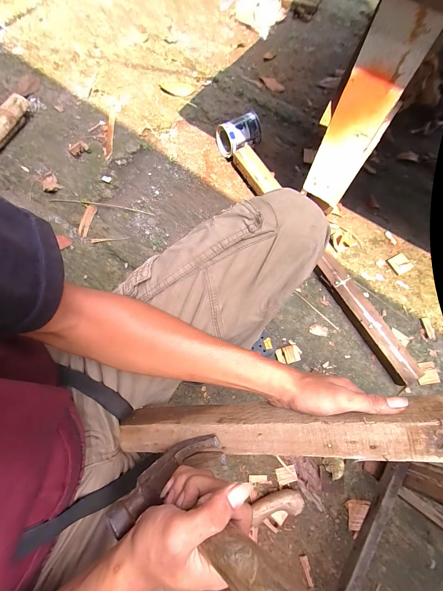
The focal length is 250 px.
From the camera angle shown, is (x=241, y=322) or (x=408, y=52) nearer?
(x=241, y=322)

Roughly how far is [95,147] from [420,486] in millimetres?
1333

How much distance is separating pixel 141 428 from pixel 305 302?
58.5cm

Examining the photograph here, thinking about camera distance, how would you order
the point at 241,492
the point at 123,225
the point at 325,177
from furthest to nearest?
the point at 123,225 > the point at 325,177 > the point at 241,492

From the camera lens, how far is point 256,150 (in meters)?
0.917

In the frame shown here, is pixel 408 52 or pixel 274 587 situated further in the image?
pixel 408 52

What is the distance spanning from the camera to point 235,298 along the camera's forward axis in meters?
0.311

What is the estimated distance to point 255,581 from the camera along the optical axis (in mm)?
145

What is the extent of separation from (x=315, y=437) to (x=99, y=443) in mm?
258

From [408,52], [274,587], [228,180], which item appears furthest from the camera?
[228,180]

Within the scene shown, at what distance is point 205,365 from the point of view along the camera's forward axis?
27.6 centimetres

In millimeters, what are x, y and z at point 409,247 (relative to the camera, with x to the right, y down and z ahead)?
(628, -155, 833)

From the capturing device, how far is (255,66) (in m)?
1.145

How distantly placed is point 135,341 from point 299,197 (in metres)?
0.250

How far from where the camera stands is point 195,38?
1258 mm

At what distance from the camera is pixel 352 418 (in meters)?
0.254

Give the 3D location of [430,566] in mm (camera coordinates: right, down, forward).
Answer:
(486, 633, 546)

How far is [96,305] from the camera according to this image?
25.1 centimetres

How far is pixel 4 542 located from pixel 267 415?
0.871 ft

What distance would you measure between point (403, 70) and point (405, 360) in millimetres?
629

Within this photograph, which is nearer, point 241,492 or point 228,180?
point 241,492

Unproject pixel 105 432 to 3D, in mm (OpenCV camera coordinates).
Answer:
(-147, 176, 308)

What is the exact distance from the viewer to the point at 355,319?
0.711m
